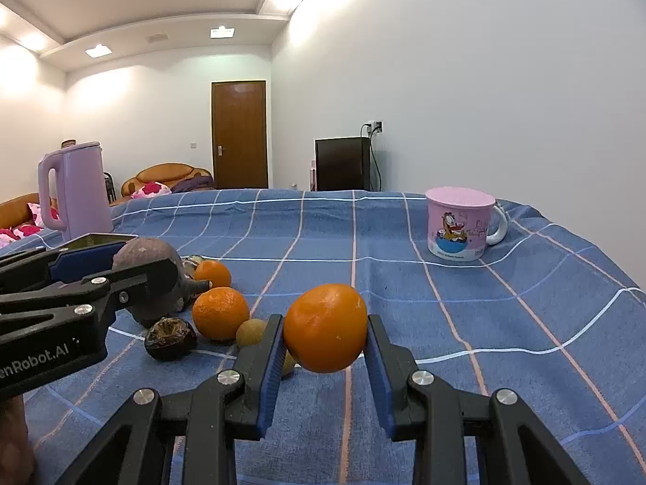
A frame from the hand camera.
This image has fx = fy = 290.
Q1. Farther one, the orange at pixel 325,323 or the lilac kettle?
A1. the lilac kettle

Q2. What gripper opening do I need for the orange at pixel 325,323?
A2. 0.03m

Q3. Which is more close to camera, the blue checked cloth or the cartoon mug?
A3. the blue checked cloth

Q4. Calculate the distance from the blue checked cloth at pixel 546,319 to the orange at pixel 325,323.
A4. 0.23m

